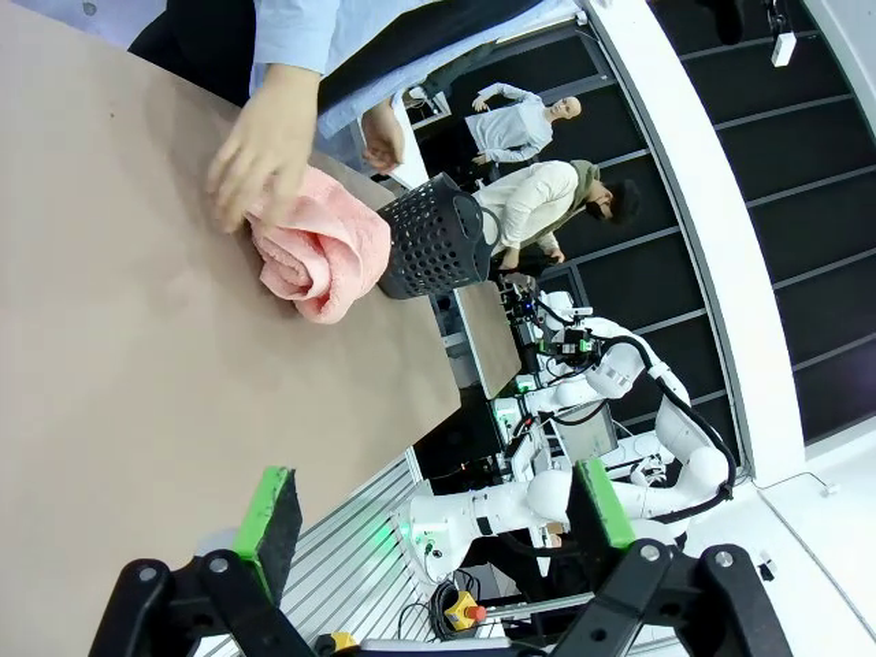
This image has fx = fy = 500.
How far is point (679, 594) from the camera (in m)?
0.096
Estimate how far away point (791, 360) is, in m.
4.104
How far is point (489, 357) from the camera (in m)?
2.351
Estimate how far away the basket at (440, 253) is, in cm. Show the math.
Actual span ≈ 20.9 cm
Edge pixels: (416, 189), (441, 291)
Span in the image = √((441 - 416)² + (291 - 189)²) = 105 px
Depth = focal length · actual span / span in the image = 500 · 20.9 / 105 = 99.5 cm
